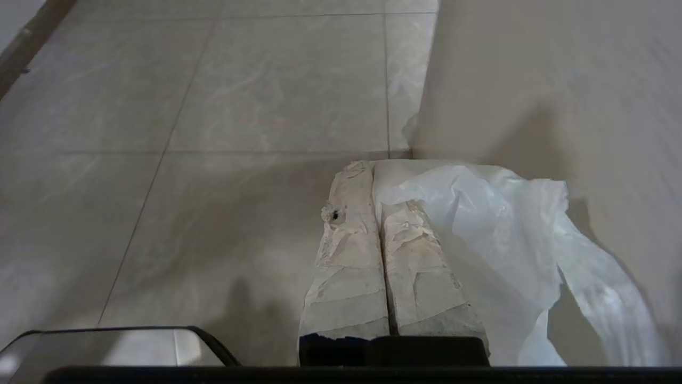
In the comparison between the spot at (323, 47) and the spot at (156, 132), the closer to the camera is the spot at (156, 132).
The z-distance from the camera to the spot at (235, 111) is 100 centimetres.
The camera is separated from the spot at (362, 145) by 92 centimetres.
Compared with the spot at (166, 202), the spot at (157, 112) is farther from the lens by 16 centimetres.
